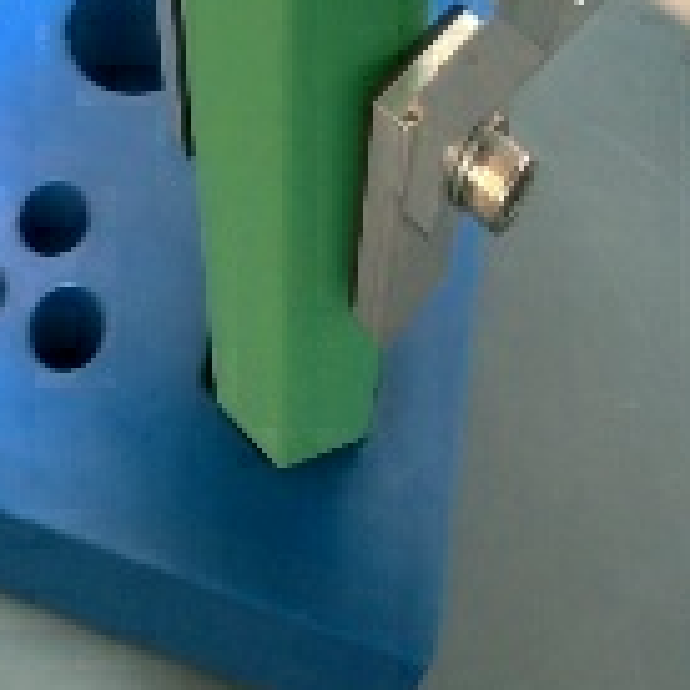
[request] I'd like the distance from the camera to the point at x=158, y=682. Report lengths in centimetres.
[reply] 20.2
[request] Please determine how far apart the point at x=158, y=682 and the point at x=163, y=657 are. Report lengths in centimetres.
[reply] 0.5
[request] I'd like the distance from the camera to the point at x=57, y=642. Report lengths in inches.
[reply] 8.0
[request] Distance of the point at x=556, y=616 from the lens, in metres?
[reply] 0.226
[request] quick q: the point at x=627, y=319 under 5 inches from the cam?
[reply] No
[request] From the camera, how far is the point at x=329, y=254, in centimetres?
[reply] 13.7
